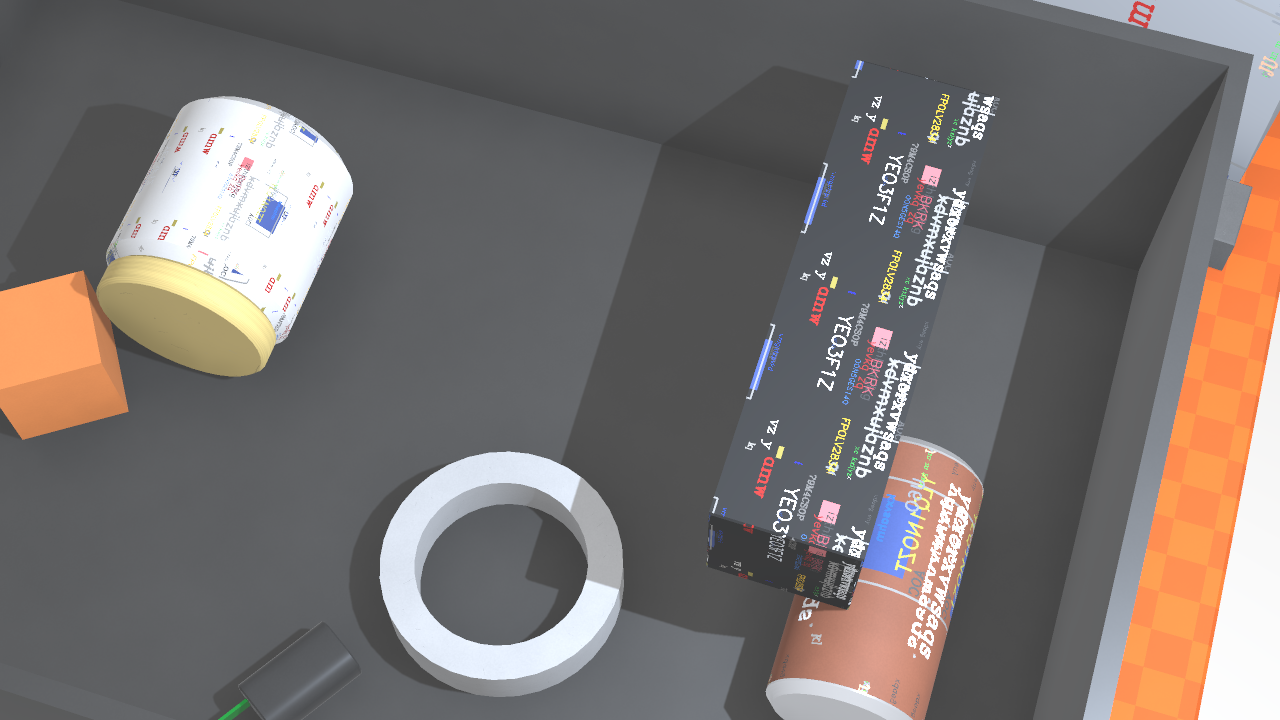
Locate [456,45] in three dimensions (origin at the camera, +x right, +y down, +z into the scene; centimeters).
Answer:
(-9.1, -15.5, 95.1)

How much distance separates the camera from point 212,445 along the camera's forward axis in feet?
2.94

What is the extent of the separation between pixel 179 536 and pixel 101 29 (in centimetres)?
29.4

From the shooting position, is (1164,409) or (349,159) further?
(349,159)

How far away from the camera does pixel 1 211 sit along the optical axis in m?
0.95

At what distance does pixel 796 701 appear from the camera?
0.79m

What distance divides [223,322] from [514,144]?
0.20 m

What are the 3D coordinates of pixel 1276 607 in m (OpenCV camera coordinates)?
(0.516, 0.201, 1.563)

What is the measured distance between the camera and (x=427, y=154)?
96.9 cm

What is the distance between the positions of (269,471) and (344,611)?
79 millimetres

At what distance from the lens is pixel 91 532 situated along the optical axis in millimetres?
876

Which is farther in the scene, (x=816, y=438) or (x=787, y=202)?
(x=787, y=202)

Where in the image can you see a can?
(888, 602)

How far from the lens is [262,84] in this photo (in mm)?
989

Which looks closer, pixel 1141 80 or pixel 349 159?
pixel 1141 80

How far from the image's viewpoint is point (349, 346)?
0.92 meters

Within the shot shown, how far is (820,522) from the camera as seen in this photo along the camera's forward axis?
2.384ft

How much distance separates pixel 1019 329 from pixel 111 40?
48.8cm
